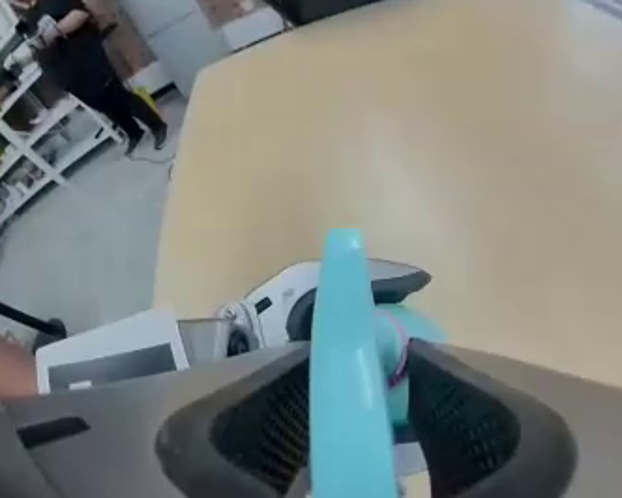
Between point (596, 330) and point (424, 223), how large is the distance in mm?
198

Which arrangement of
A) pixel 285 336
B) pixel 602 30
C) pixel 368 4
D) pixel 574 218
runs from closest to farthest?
pixel 285 336, pixel 574 218, pixel 602 30, pixel 368 4

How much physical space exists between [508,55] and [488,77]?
84 mm

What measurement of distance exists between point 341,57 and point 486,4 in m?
0.375

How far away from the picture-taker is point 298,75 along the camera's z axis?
48.7 centimetres

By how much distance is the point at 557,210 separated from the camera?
225 mm

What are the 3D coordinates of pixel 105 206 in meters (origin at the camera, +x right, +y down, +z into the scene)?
(-1.529, -0.261, 1.957)

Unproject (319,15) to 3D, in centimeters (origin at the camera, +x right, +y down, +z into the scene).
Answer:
(-0.4, -58.7, 58.7)

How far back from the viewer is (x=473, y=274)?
0.242m

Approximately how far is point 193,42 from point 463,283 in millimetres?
2392

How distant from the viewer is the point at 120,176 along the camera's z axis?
2056mm

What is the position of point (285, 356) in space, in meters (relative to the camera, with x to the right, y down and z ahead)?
(-0.009, 0.037, 0.099)

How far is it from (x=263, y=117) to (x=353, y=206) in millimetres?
264

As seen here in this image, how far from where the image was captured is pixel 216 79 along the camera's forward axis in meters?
0.604

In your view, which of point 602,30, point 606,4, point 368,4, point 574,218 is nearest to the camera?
point 574,218

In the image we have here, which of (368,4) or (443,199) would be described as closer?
(443,199)

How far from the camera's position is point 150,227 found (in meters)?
1.654

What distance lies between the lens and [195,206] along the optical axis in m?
0.432

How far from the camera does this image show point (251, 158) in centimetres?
42.9

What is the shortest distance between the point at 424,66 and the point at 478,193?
0.269 m

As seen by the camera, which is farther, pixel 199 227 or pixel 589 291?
pixel 199 227

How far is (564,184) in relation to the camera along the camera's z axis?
0.230 m
